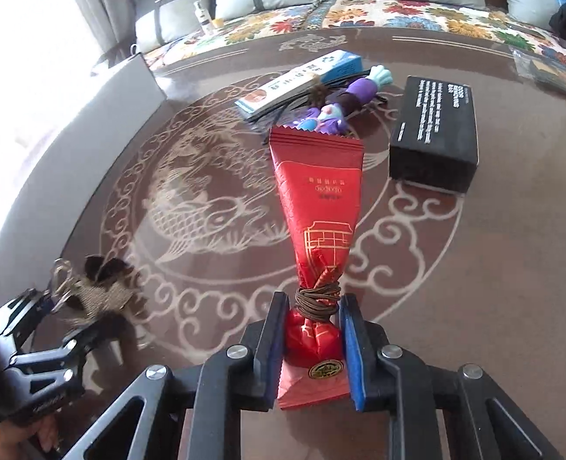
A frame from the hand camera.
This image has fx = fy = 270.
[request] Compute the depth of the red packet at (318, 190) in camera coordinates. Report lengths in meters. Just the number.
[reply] 0.100
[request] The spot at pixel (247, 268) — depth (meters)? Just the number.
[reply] 0.172
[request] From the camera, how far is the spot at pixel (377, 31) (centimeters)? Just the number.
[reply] 33.7
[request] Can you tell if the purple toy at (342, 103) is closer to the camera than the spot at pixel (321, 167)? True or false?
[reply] False.
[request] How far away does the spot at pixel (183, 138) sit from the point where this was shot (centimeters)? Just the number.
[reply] 28.6
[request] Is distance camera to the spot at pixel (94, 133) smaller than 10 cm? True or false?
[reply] False.
